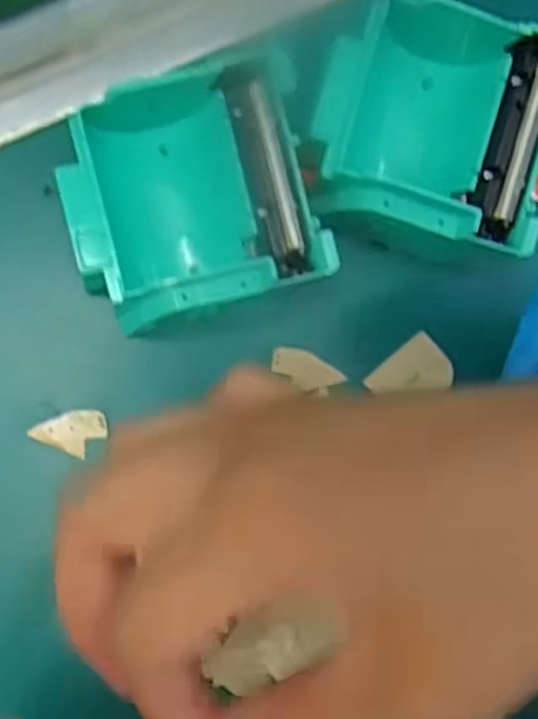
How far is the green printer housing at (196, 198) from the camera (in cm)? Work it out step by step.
Edge pixels: (68, 232), (297, 159)
Physical size: about 8.1 cm
Apparent size = sqrt((297 - 68)^2 + (232 - 159)^2) = 240 px
Focal length: about 820 px
Distance from the camera = focal length * physical size / apparent size = 820 * 8.1 / 240 = 27.7 cm
